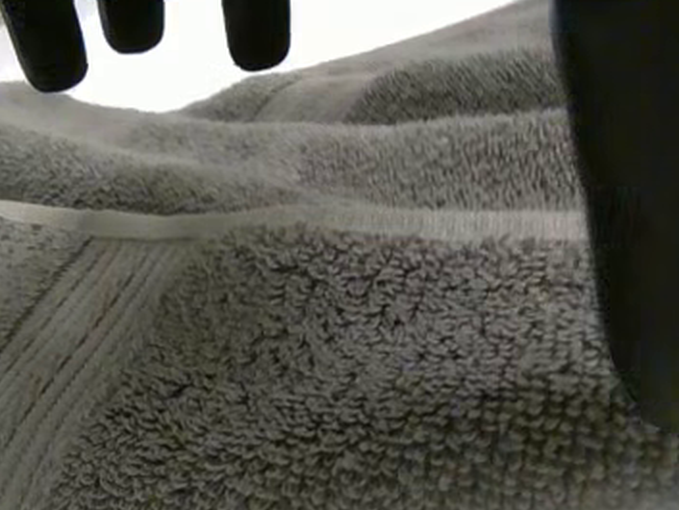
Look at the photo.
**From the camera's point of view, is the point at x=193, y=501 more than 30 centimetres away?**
No.

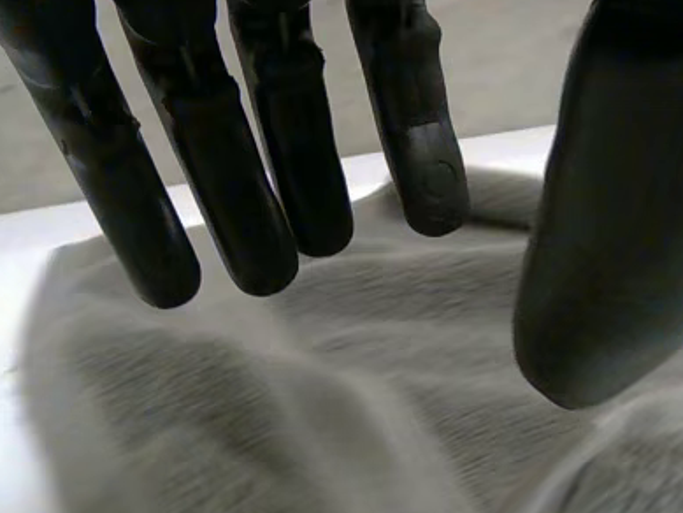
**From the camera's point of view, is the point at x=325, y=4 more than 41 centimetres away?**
Yes.

